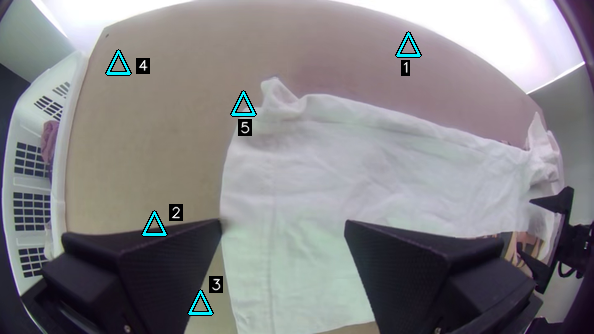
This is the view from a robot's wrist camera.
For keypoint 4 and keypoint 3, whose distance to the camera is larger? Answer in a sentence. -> That's keypoint 4.
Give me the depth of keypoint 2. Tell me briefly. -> Around 6.5 inches.
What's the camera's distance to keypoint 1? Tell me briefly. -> Roughly 8.2 inches.
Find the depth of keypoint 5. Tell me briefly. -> Roughly 7.2 inches from the viewpoint.
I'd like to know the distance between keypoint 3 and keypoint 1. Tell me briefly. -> Approximately 14.9 inches.
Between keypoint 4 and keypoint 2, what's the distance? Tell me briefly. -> Roughly 8.1 inches in a straight line.
